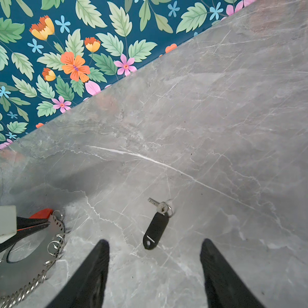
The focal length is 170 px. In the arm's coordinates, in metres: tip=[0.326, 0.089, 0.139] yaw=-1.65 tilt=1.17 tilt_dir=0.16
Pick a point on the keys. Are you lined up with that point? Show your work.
Keys: at (156, 227)
Going straight down, the gripper lands at: (208, 265)
Gap right in the image: about -0.058 m
Gap up in the image: about 0.042 m
Image right, in the arm's axes = (cos(yaw), sin(yaw)) = (cos(-1.65), sin(-1.65)) = (-0.079, -0.997)
Image up, in the arm's axes = (-sin(yaw), cos(yaw)) = (0.997, -0.079)
Move = gap right * image right + gap up * image up = -0.058 * (-0.079, -0.997) + 0.042 * (0.997, -0.079) = (0.046, 0.055) m
Goal = tip + move = (0.326, 0.089) + (0.046, 0.055) = (0.372, 0.144) m
Distance to move = sqrt(0.046^2 + 0.055^2) = 0.072 m
Lined up (within 0.02 m)? 0.072 >= 0.02, so no
